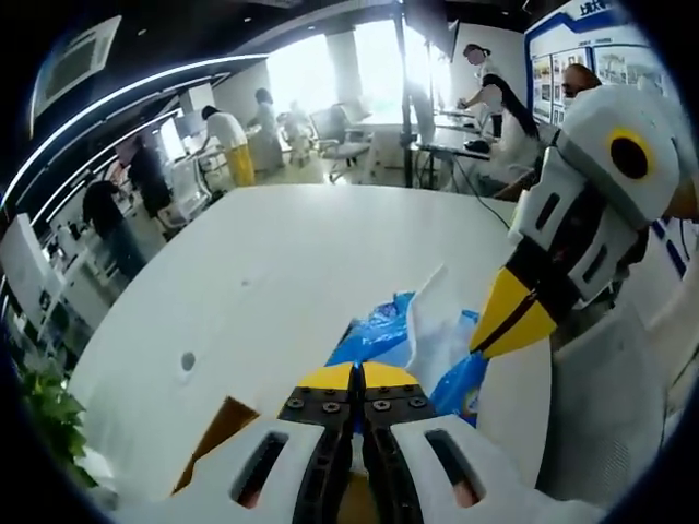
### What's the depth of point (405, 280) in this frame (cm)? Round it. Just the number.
42

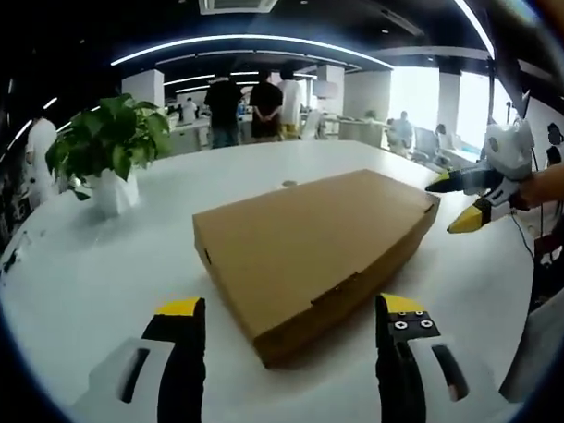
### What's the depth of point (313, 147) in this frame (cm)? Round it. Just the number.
92

